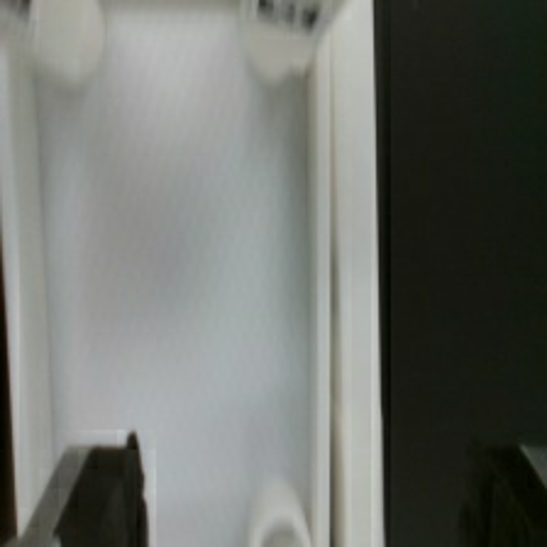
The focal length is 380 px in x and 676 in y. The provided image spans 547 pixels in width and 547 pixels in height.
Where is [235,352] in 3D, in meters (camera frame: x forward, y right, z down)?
(0.217, -0.024, 0.027)

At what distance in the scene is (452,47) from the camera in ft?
0.73

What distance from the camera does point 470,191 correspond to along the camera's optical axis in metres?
0.23

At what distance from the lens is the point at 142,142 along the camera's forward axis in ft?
0.67

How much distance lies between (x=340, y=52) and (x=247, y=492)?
0.14m

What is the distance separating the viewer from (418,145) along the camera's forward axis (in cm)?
22.5

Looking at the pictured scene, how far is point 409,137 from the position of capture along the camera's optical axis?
22.4cm

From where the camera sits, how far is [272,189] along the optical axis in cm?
21.2

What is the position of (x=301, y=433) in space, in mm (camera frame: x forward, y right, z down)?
(223, 14, 54)

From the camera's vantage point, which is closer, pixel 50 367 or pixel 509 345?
pixel 50 367

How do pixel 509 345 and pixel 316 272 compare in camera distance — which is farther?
pixel 509 345

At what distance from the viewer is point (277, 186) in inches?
8.37

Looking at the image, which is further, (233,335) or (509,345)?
(509,345)

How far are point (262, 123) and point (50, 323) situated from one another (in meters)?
0.12

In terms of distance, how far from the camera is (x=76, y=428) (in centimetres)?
20.7

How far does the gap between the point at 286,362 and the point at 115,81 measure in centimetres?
12.4

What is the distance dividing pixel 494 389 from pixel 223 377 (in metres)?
0.17

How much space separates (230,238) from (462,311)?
5.62 inches

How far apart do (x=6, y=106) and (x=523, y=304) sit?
289 mm

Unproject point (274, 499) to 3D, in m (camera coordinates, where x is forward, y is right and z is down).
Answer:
(0.213, -0.002, 0.071)

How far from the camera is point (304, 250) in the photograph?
0.22 meters
